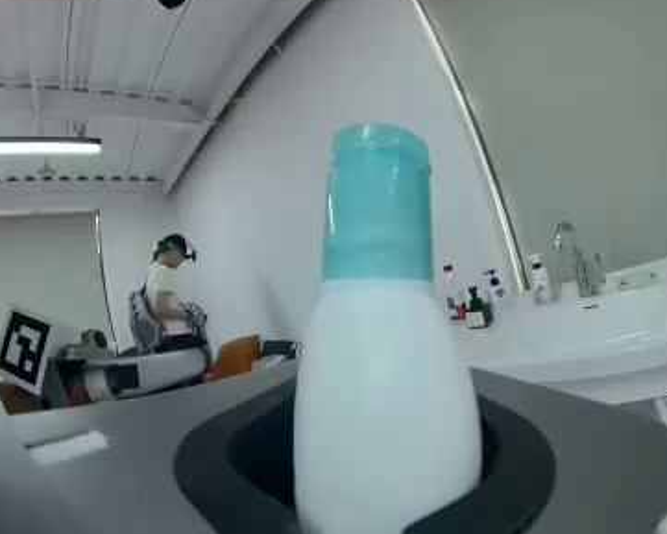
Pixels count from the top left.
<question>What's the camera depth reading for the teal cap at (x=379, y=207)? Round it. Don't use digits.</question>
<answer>Six centimetres</answer>
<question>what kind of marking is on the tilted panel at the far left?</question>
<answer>a black and white square marker pattern</answer>
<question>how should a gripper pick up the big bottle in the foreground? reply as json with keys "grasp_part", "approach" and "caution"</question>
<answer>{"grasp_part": "the sides of the white body", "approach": "close evenly around the body and keep it upright", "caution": "squeeze gently and don't pull on the top, as it may come off"}</answer>
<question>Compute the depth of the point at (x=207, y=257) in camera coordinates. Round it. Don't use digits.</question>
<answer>Two hundred eighty-six centimetres</answer>
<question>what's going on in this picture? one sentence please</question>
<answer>a white bottle with a translucent teal top stands up close in front of the camera, with a sink and toiletries on the right and a person wearing a cap and backpack in the background on the left.</answer>
